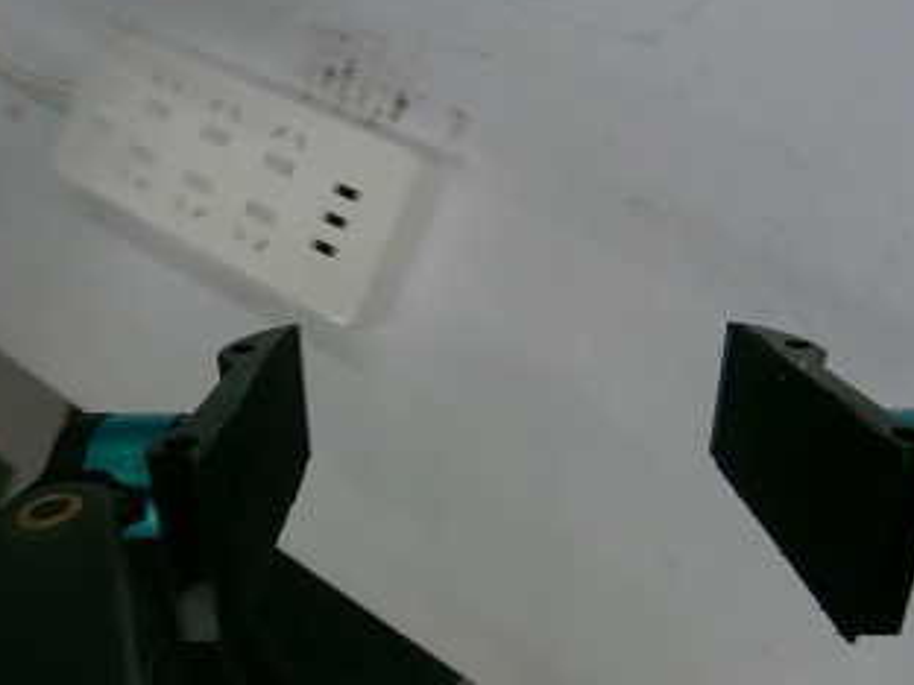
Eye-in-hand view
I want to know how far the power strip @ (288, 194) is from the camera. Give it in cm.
I'd estimate 30.5 cm.

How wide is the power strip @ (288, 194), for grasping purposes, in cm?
9.0 cm

